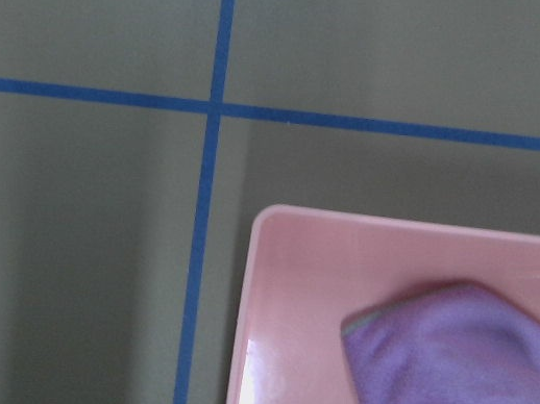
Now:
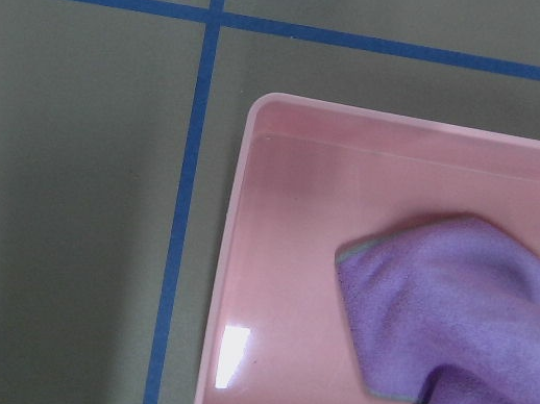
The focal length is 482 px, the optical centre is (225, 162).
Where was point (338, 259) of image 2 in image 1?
[343, 332]
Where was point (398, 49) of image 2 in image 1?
[390, 128]
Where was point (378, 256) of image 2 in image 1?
[382, 330]
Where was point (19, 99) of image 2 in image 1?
[35, 195]
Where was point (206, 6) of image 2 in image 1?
[207, 98]
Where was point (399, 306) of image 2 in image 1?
[404, 379]
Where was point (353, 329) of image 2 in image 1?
[362, 399]
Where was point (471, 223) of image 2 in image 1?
[468, 292]
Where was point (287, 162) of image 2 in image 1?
[290, 242]
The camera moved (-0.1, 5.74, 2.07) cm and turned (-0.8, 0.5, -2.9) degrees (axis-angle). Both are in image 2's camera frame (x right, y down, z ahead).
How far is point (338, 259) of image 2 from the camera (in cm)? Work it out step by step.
Same point in image 1: (343, 332)
Lens distortion: small
With the camera's turn undone = (343, 332) rotated by (0.8, -0.5, 2.9) degrees = (329, 330)
Shift in y = 330 - 259 = 71 px
Pixels from centre = 330 - 162 = 168 px
Depth = (focal length * move down - pixels from centre * move ahead) / shift = (482 * 5.74 - 168 * 2.07) / 71 = (2766.68 - 347.76) / 71 = 2418.92 / 71 = 34.1 cm
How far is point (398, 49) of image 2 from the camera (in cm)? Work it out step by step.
Same point in image 1: (390, 128)
Lens distortion: small
With the camera's turn undone = (390, 128) rotated by (0.8, -0.5, 2.9) degrees = (387, 130)
Shift in y = 130 - 49 = 81 px
Pixels from centre = 130 - 162 = -32 px
Depth = (focal length * move down - pixels from centre * move ahead) / shift = (482 * 5.74 - (-32) * 2.07) / 81 = (2766.68 - (-66.24)) / 81 = 2832.92 / 81 = 35.0 cm
